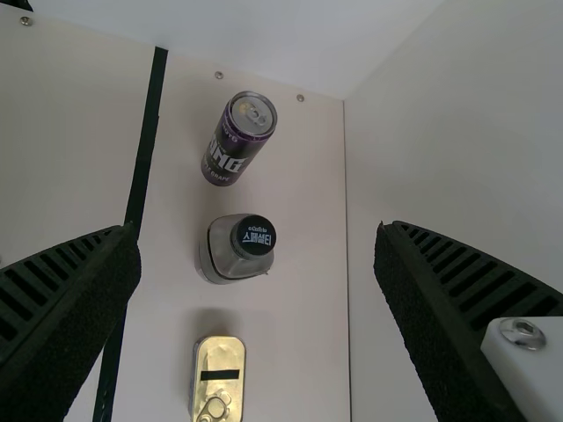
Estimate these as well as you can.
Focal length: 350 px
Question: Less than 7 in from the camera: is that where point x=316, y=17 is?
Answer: no

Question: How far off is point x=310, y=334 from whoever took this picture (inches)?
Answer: approx. 18.9 in

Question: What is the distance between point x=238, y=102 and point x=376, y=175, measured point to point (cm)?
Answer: approx. 23.6 cm

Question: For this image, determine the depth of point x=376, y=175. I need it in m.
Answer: approx. 0.501 m

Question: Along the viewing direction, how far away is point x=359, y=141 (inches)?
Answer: approx. 21.9 in

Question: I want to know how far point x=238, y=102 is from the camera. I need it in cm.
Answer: approx. 36.3 cm

